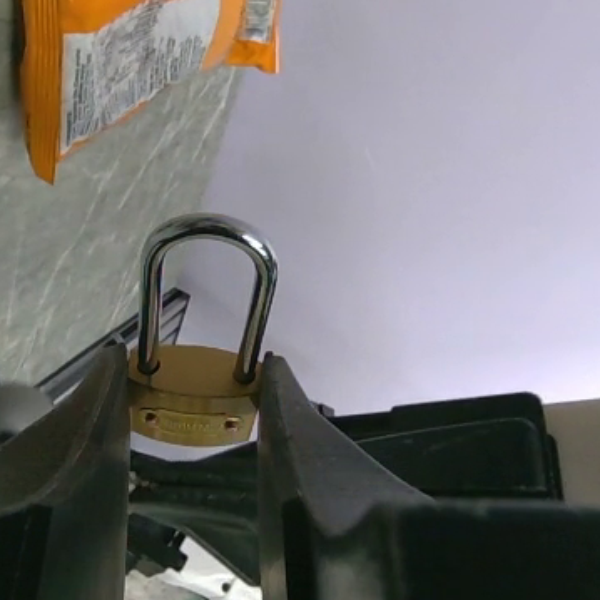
Splitting the photo down the middle, which half would be wrong to throw away if the brass padlock is needed, right or left?
(a) left
(b) right
=> a
Trimming one side off the image so that the silver shackle is cut out, which side goes, the left or right?
(a) left
(b) right
=> a
The brass padlock lands on which side, right or left, if the image is flipped top-to-bottom?
(a) right
(b) left
=> b
After spinning the image half a turn, is the silver shackle on the left-hand side?
(a) no
(b) yes
=> a
If you convert top-origin pixel y to y-up coordinates using y' = height - y, which has the larger y', the brass padlock or the silver shackle?
(a) the brass padlock
(b) the silver shackle
=> b
If the robot collected items in top-down order as shown in the photo, which of the silver shackle or the brass padlock would be collected later?
(a) the brass padlock
(b) the silver shackle
=> a
